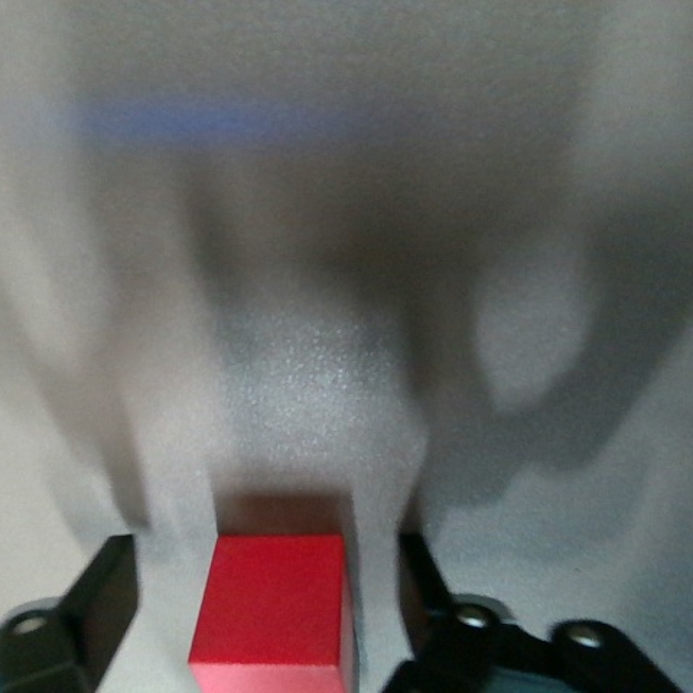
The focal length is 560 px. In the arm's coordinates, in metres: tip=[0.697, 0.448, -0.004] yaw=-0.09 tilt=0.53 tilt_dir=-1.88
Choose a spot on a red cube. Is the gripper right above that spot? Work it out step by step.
Red cube: pixel (275, 628)
Where the gripper would land: (270, 543)
Gap right in the picture: about 0.007 m
Gap up in the picture: about 0.014 m (as if seen from straight overhead; perspective puts the point's pixel below the landing spot)
Picture right, in the arm's axes = (cos(yaw), sin(yaw)) = (cos(-0.09), sin(-0.09)) = (0.996, -0.090)
Picture up, in the arm's axes = (-sin(yaw), cos(yaw)) = (0.090, 0.996)
Move = gap right * picture right + gap up * picture up = 0.007 * (0.996, -0.090) + 0.014 * (0.090, 0.996) = (0.008, 0.013) m
New position = tip + move = (0.697, 0.448) + (0.008, 0.013) = (0.705, 0.461) m
Length of the move = sqrt(0.008^2 + 0.013^2) = 0.015 m
Lined up (within 0.02 m)? 0.015 < 0.02, so yes
